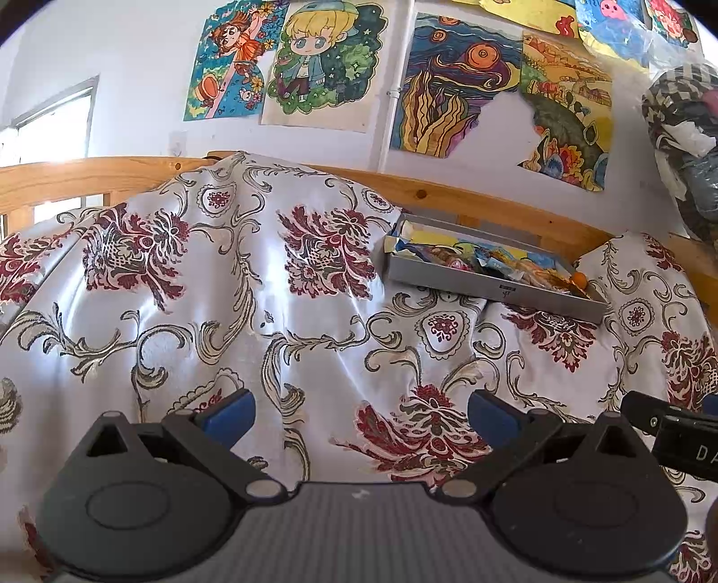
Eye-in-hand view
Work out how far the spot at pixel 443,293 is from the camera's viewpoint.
46.1 centimeters.
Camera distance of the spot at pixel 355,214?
49.8 centimeters.
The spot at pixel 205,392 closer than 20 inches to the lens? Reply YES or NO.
YES.
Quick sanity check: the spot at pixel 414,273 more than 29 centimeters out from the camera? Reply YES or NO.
YES.
